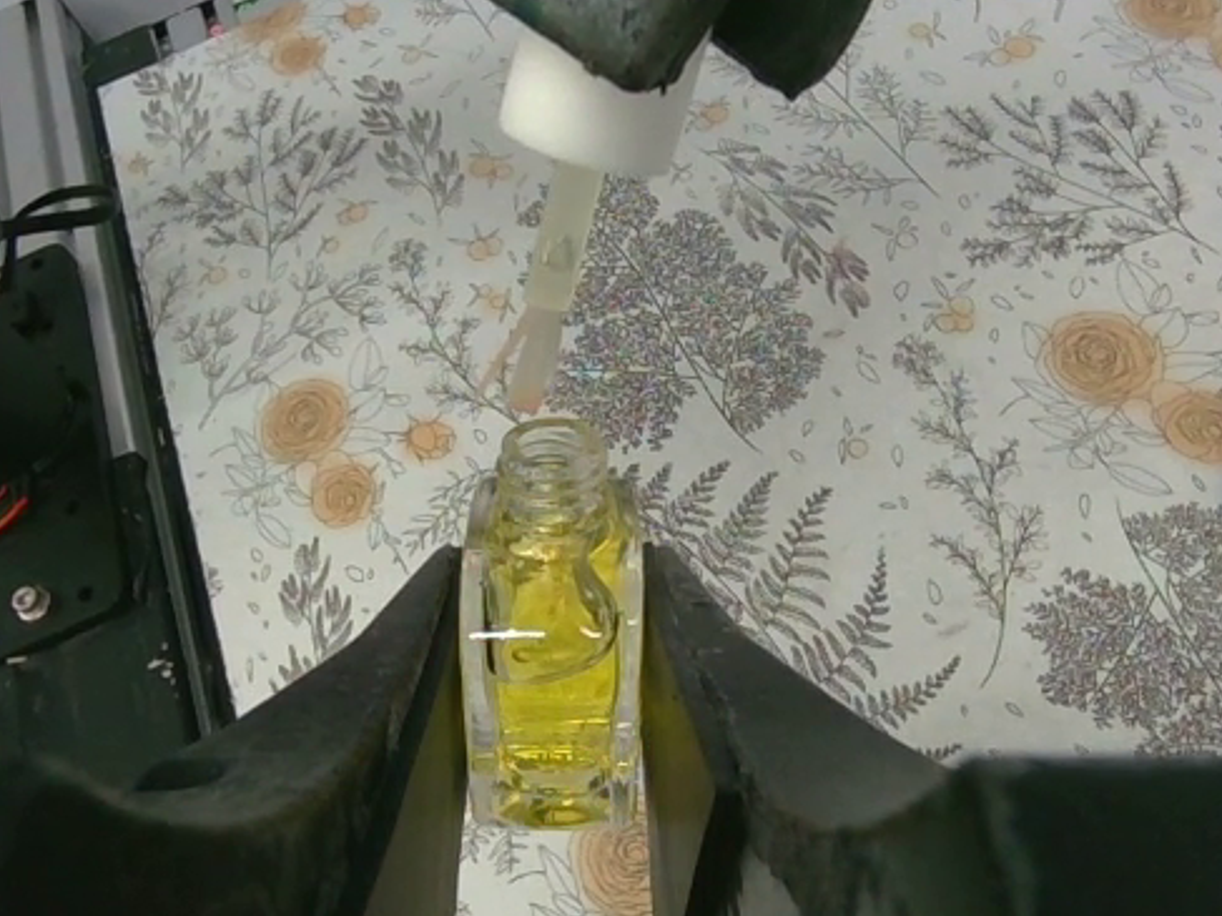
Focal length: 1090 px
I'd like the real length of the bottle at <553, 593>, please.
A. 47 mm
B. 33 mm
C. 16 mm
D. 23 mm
A

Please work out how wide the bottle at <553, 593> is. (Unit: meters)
0.019 m.

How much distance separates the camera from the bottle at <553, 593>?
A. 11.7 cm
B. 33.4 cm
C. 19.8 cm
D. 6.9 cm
A

